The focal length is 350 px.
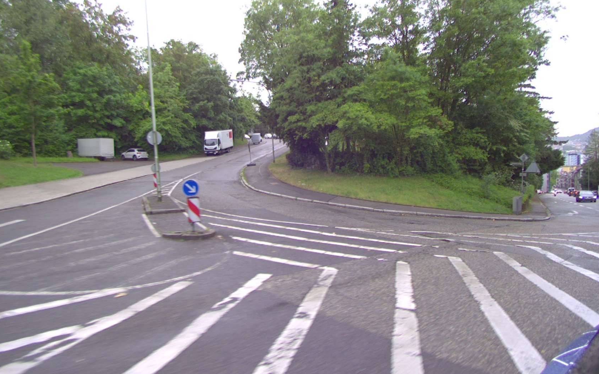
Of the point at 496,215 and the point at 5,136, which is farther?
the point at 5,136

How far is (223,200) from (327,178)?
27.0 ft

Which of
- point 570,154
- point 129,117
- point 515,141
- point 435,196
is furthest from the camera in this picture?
point 570,154

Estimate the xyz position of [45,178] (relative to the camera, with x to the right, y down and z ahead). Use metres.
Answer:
(-17.76, -0.59, 23.86)

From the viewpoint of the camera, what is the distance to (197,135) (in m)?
56.5

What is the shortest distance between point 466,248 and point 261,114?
1887 centimetres

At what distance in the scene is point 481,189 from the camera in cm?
2293

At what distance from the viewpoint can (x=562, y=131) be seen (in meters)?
66.6

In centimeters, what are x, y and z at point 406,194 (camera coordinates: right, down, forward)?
(592, 39, 1999)

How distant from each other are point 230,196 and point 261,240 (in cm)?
977

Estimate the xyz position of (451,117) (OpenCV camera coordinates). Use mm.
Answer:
(11112, -4878, 26641)

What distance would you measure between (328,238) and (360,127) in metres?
14.9

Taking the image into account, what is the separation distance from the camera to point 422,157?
77.3ft

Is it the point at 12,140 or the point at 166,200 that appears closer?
the point at 166,200

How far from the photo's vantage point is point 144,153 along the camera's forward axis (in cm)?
4493

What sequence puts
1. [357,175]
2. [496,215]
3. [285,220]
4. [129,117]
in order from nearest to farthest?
[285,220] < [496,215] < [357,175] < [129,117]

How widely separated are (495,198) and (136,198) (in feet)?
68.1

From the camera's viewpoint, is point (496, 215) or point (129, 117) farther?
point (129, 117)

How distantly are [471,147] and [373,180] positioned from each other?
7.42 meters

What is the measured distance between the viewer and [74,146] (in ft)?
140

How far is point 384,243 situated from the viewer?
8.80 meters

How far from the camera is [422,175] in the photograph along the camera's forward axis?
973 inches

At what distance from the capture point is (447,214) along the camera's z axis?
55.8 feet
